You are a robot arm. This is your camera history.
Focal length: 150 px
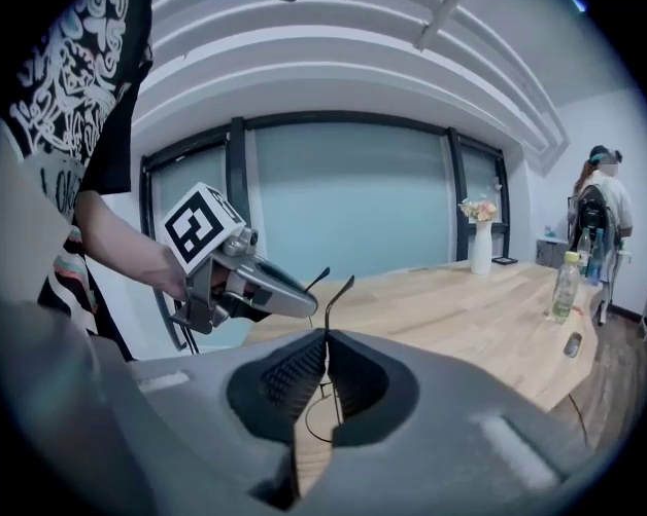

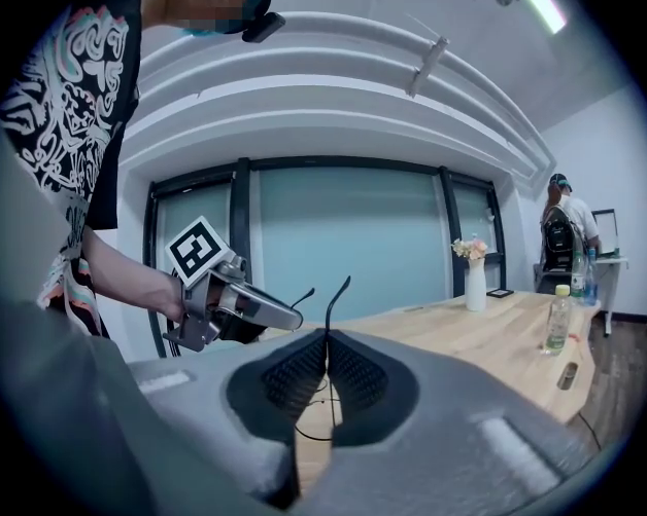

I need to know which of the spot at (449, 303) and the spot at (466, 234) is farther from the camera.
Of the spot at (449, 303) and the spot at (466, 234), the more remote from the camera is the spot at (466, 234).
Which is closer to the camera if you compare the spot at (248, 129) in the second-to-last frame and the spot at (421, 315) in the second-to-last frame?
When the spot at (248, 129) in the second-to-last frame and the spot at (421, 315) in the second-to-last frame are compared by distance to the camera, the closer is the spot at (421, 315) in the second-to-last frame.
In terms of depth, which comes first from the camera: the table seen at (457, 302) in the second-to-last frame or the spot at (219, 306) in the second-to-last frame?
When the table seen at (457, 302) in the second-to-last frame and the spot at (219, 306) in the second-to-last frame are compared by distance to the camera, the closer is the spot at (219, 306) in the second-to-last frame.
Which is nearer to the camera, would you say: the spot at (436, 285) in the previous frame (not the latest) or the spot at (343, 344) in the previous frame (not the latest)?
Of the spot at (436, 285) in the previous frame (not the latest) and the spot at (343, 344) in the previous frame (not the latest), the lower depth value goes to the spot at (343, 344) in the previous frame (not the latest).
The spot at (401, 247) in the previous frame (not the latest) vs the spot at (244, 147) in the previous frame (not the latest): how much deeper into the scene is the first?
Taking the spot at (244, 147) in the previous frame (not the latest) as the reference, the spot at (401, 247) in the previous frame (not the latest) is farther away by 24.3cm.
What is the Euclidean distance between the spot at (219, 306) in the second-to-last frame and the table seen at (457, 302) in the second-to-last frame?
The spot at (219, 306) in the second-to-last frame and the table seen at (457, 302) in the second-to-last frame sit about 53.5cm from each other.
